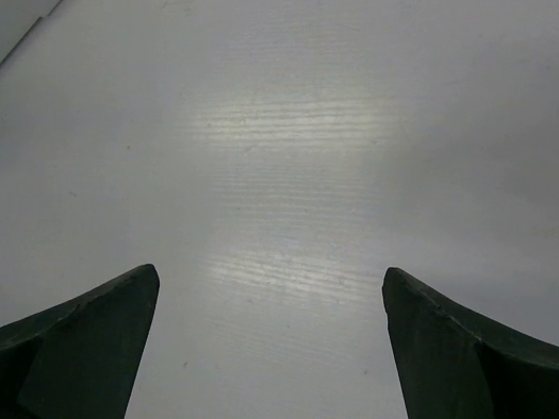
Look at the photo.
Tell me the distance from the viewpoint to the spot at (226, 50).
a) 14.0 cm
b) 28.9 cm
b
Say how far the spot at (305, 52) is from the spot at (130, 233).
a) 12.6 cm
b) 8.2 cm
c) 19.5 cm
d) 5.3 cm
c
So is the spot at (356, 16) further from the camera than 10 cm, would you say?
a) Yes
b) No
a
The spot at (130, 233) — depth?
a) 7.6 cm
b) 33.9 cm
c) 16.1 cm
b
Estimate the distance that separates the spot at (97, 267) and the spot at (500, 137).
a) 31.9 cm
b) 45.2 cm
a
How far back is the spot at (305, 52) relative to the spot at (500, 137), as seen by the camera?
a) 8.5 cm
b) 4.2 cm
b
